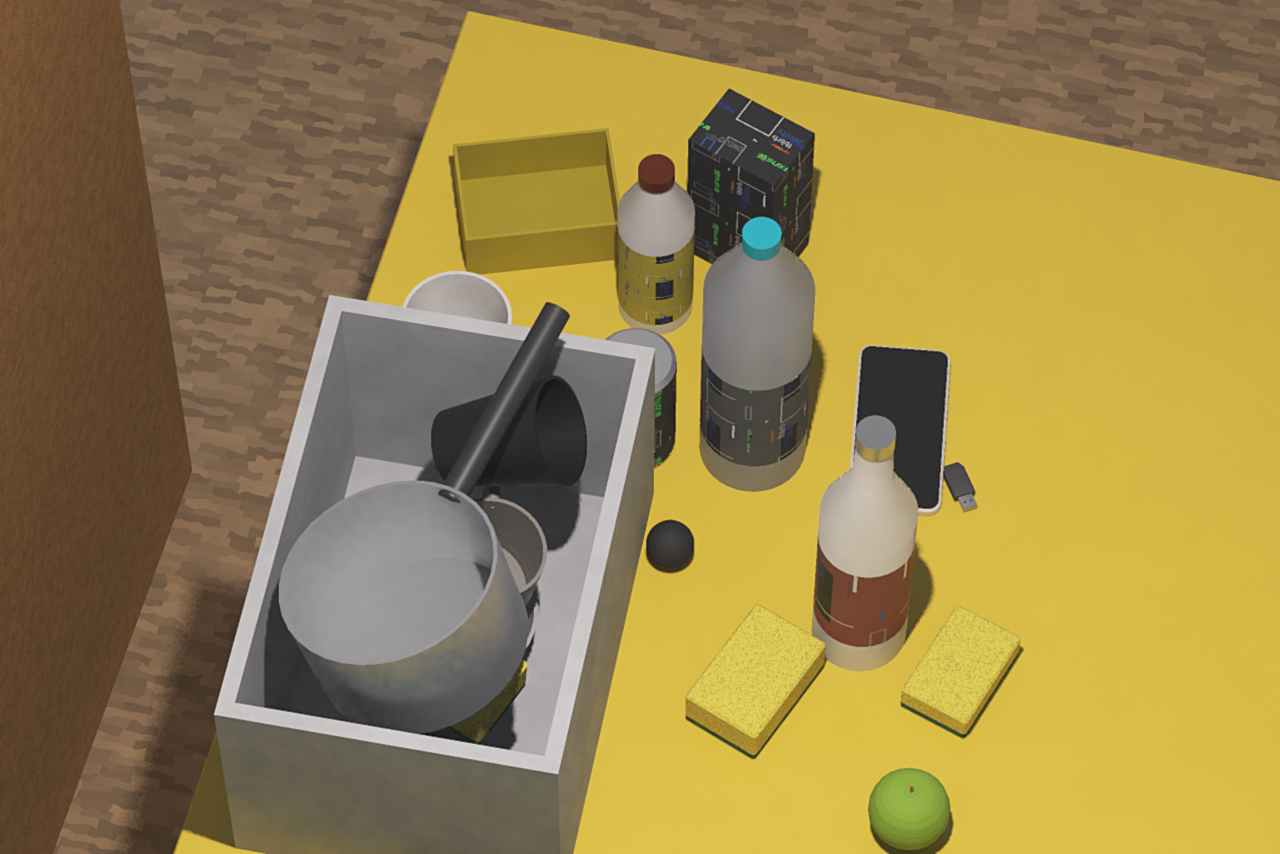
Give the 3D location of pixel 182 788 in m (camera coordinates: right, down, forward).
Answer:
(-0.465, 0.367, 4.652)

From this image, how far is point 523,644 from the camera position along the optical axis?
3.443m

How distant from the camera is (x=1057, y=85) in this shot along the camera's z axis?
16.802ft

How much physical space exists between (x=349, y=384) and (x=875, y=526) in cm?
46.4

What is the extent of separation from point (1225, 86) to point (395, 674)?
2.026m

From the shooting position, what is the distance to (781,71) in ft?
16.833

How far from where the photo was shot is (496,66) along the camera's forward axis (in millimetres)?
3982

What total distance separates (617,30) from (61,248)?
1.165 m

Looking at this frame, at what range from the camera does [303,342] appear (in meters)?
4.938

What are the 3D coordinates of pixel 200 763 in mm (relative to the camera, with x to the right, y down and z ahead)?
(-448, 343, 4667)

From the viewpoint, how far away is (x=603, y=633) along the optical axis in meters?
3.530

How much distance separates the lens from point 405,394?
3.671 meters

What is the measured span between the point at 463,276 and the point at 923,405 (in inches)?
15.54

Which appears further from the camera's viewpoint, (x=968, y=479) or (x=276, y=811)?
(x=968, y=479)

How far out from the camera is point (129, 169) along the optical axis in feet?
14.184

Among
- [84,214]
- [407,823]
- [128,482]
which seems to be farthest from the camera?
[128,482]

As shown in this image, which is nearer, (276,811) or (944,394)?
(276,811)
